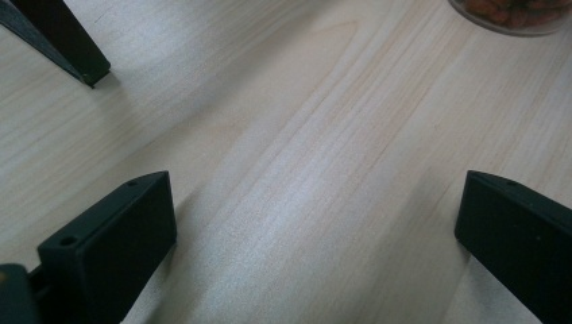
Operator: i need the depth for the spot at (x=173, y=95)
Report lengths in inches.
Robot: 6.5 inches
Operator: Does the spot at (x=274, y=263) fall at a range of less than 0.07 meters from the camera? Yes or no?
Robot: no
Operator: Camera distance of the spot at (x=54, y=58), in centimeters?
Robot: 16.5 centimeters
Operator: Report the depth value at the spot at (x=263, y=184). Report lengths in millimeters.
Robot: 139 millimeters
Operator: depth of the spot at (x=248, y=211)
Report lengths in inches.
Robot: 5.2 inches
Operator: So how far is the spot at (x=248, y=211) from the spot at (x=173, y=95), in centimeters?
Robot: 8.2 centimeters
